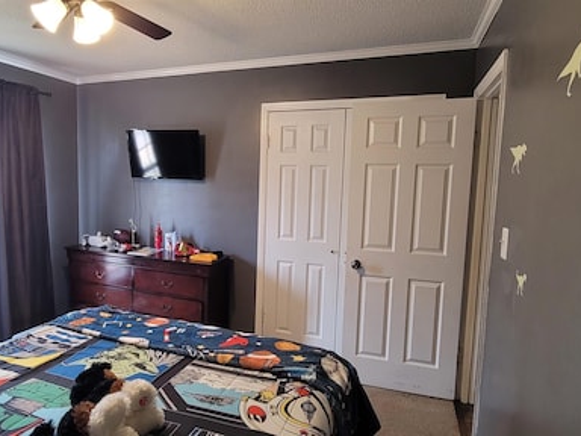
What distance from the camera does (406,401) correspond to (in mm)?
2761

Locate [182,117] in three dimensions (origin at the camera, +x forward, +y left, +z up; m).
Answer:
(3.30, 0.93, 0.86)

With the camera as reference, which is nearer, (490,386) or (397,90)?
(490,386)

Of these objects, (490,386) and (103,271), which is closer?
(490,386)

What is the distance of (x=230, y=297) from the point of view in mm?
3336

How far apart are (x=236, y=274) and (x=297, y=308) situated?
0.57 meters

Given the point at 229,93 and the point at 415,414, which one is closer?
the point at 415,414

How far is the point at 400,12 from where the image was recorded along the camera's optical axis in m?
2.30

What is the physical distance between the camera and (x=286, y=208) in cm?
313

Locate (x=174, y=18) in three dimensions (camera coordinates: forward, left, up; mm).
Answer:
(2222, 674, 1144)

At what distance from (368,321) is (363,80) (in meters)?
1.71

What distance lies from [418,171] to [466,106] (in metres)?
0.47

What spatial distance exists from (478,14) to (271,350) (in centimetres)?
211

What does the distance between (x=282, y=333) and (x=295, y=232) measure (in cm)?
84

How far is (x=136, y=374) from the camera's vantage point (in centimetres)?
153

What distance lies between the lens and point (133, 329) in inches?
76.8

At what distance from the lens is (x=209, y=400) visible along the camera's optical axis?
1.40 meters

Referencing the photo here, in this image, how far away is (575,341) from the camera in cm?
107

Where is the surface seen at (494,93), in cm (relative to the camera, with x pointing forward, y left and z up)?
(239, -110, 69)

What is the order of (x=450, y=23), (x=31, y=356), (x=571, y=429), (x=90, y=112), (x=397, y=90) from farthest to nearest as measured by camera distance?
(x=90, y=112) → (x=397, y=90) → (x=450, y=23) → (x=31, y=356) → (x=571, y=429)

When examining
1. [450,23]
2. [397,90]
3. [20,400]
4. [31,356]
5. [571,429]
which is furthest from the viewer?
[397,90]

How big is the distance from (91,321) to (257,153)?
1.76 m

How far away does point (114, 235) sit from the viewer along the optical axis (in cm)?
346
